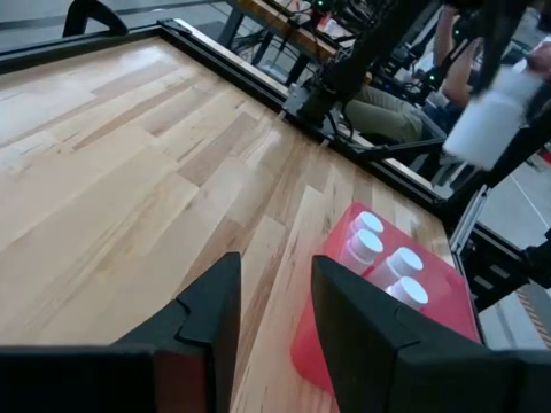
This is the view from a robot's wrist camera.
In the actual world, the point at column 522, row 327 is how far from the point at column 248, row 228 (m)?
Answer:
2.758 meters.
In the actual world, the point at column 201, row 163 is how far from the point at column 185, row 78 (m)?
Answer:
0.256 meters.
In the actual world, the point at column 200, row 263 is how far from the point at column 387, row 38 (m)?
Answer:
0.511 meters.
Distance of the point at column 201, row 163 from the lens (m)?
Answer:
0.512 meters.
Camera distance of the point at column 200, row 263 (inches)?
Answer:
15.0 inches.
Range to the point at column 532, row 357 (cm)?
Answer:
3.9 centimeters.
